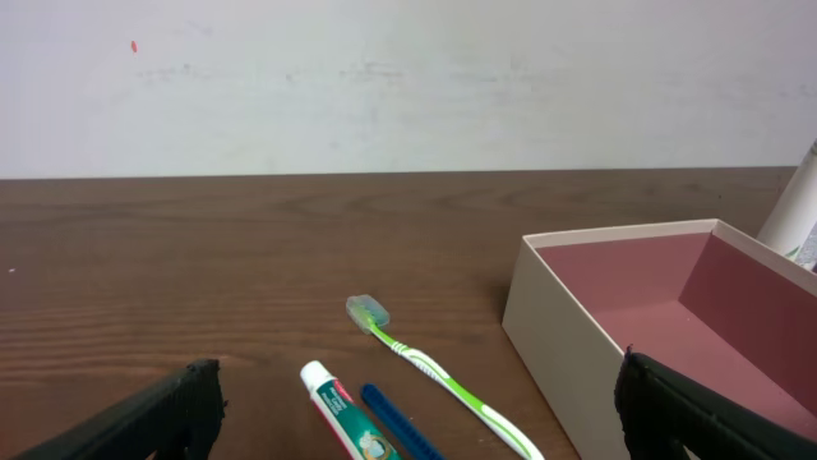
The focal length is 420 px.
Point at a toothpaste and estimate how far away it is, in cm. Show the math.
Location: (355, 432)
Edge pixels: (332, 428), (356, 408)
Apparent size = sqrt((356 - 332)^2 + (428 - 408)^2) = 31 px
Physical size ≈ 1.8 cm
Depth = focal length * physical size / apparent size = 420 * 1.8 / 31 = 24.4 cm
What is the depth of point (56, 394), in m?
0.28
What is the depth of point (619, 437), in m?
0.21
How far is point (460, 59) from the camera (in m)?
0.56
